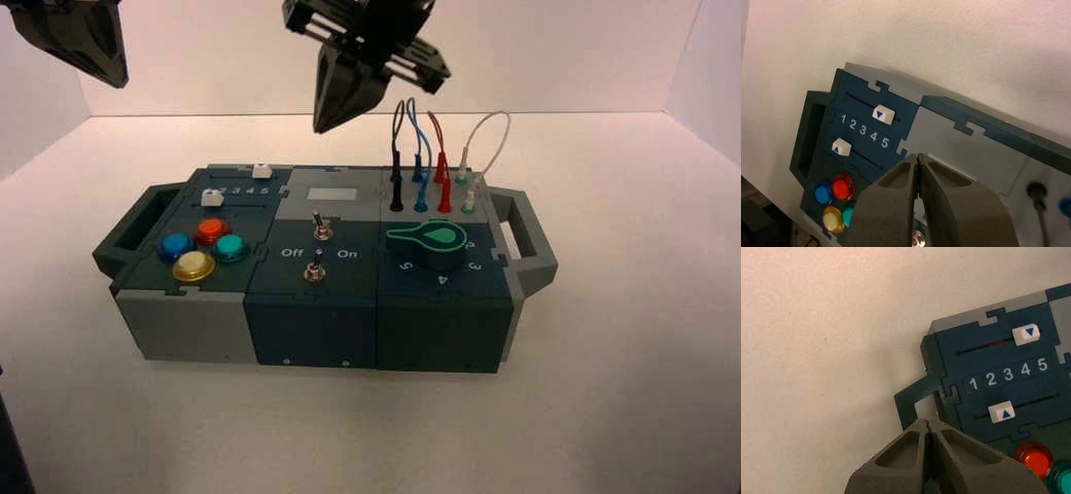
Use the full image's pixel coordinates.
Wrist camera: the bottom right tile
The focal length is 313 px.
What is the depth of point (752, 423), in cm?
34.4
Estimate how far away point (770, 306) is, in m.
0.35
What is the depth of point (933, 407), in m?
0.34
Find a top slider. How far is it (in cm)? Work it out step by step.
Location: (1026, 333)
Edge pixels: (1013, 338), (1038, 330)
Apparent size = √((1038 − 1013)² + (338 − 330)²) = 26 px
True size ≈ 2.0 cm
Distance = focal length × true size ÷ apparent size = 313 × 2.0 ÷ 26 = 24.1 cm
